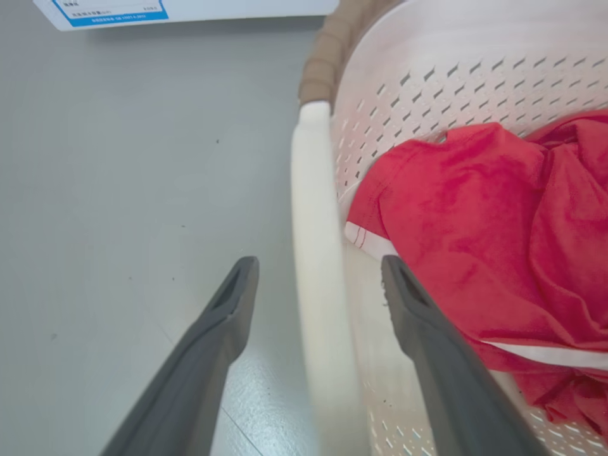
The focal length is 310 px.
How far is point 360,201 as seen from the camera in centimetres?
21.4

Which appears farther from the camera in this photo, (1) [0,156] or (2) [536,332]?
(1) [0,156]

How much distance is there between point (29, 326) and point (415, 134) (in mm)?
298

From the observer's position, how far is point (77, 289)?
23.1 centimetres

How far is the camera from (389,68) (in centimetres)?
14.7

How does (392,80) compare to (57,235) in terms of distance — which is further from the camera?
(57,235)

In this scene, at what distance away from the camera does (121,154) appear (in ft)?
0.829

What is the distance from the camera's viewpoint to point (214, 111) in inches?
10.28

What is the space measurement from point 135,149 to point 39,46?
0.130m

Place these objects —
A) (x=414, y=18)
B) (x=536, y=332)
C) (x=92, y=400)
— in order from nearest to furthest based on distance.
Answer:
(x=414, y=18)
(x=536, y=332)
(x=92, y=400)

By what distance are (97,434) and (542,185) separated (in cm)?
33.9

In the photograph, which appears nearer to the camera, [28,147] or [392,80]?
[392,80]

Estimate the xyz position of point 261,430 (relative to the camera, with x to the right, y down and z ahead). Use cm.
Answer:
(-2.9, 13.7, 20.7)

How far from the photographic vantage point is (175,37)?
0.902 ft

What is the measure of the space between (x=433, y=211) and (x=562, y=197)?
7.6 cm

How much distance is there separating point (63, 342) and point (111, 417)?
62mm

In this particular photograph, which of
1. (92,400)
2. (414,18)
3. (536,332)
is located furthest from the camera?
(92,400)

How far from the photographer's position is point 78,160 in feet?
0.826

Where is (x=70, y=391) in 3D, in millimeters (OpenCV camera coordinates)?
(-160, 112, 216)

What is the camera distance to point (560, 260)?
17.7 cm

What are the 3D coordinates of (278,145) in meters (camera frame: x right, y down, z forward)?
(-0.020, -0.065, 0.254)

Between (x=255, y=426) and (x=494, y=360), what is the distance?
0.531ft

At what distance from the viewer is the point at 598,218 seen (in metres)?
0.169
